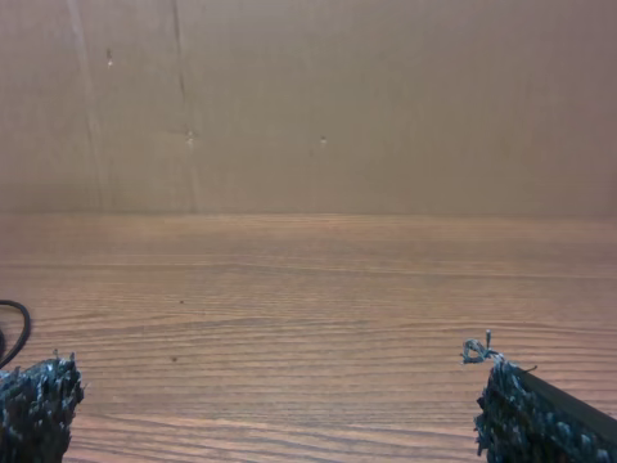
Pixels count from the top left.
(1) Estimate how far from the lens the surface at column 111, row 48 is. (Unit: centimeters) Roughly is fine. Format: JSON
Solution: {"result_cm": 54}
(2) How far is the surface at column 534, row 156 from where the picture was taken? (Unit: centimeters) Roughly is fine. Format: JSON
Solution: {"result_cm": 60}
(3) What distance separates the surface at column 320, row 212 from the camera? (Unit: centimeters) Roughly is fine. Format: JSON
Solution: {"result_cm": 64}
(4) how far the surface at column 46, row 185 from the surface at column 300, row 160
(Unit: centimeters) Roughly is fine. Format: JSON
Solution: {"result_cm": 40}
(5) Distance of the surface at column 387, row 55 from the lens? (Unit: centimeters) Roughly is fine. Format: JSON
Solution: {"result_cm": 54}
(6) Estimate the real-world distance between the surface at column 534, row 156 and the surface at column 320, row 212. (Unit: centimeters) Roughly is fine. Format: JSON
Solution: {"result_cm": 31}
